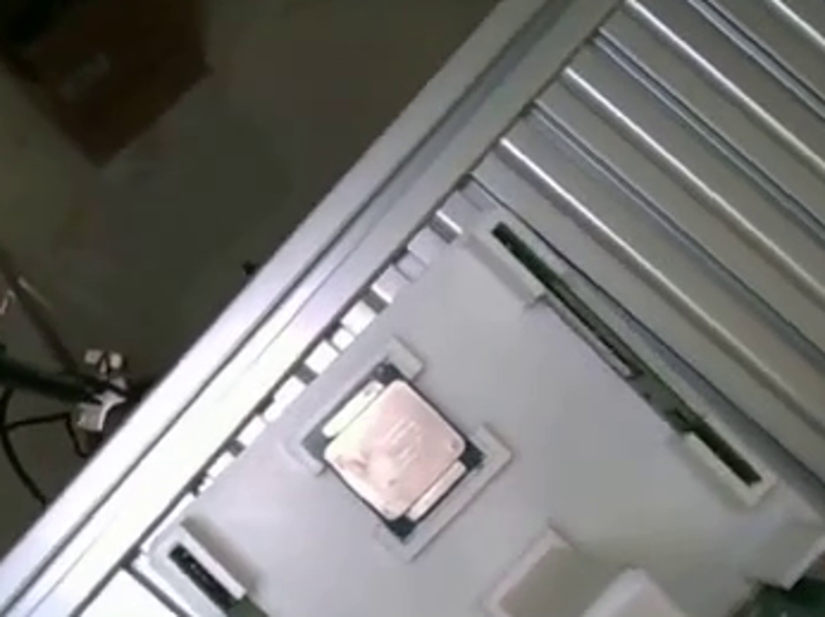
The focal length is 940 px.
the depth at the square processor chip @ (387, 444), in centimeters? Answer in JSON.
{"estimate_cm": 35.1}
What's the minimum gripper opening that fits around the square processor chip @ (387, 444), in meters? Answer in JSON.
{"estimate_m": 0.051}
